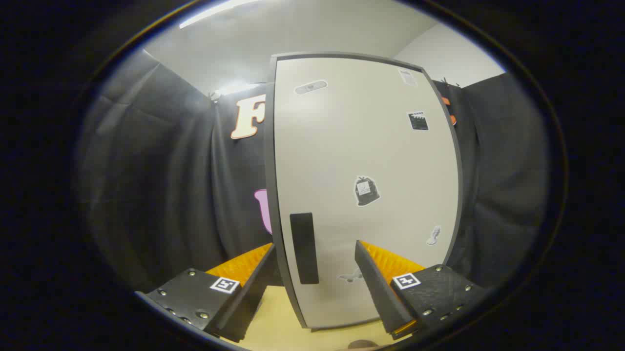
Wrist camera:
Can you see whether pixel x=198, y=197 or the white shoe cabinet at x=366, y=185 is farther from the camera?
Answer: pixel x=198, y=197
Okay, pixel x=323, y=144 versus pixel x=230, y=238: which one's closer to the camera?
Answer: pixel x=323, y=144
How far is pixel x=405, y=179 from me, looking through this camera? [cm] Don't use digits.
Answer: twenty-four centimetres
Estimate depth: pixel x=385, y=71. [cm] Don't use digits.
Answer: twenty-four centimetres
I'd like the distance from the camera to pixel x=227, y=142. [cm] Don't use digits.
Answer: seventy-six centimetres
